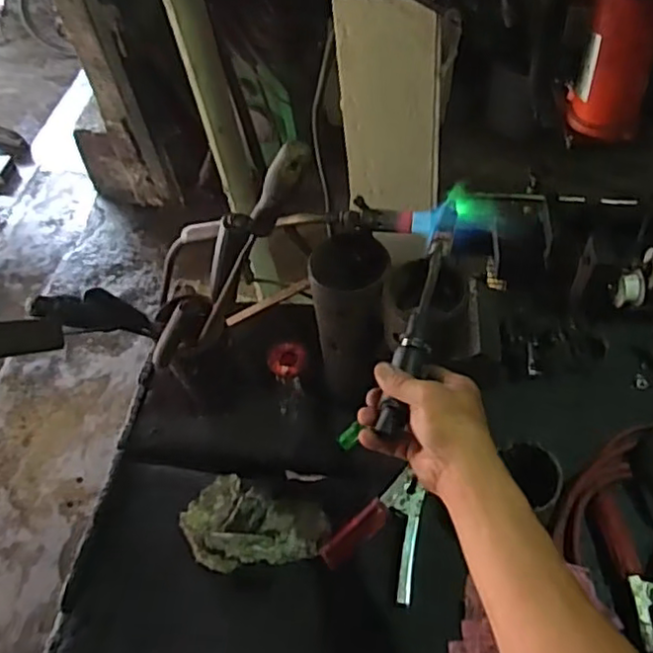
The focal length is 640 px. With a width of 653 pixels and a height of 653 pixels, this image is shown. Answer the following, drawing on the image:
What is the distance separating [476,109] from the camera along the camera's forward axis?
2.55 metres

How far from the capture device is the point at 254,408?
2.822 ft

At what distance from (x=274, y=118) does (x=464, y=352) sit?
1655 mm

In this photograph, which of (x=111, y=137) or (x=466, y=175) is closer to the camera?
(x=111, y=137)

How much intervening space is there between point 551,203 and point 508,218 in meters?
0.09

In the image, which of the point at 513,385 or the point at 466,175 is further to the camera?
the point at 466,175

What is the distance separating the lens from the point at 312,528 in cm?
76.2

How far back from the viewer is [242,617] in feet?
2.40

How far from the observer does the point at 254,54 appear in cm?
205.1

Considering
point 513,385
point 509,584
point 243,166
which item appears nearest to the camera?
point 509,584

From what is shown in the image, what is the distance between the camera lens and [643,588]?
65.1 centimetres

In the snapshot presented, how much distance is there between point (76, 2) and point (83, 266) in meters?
0.90

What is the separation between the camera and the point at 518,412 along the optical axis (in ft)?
2.72

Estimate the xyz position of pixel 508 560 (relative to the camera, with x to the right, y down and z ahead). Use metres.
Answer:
(0.125, 0.159, 0.439)

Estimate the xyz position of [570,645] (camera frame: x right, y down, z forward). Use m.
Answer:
(0.149, 0.192, 0.391)

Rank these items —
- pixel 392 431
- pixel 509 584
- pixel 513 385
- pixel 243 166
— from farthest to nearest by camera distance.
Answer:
pixel 513 385 > pixel 243 166 > pixel 392 431 > pixel 509 584

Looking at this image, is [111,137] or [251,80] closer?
[251,80]

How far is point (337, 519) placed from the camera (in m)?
0.77

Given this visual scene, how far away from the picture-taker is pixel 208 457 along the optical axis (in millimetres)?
841

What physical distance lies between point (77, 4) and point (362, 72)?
1.48m

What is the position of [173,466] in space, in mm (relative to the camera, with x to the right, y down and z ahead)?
(-190, 174, 827)

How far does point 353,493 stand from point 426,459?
280 millimetres

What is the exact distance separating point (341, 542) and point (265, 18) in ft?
5.88
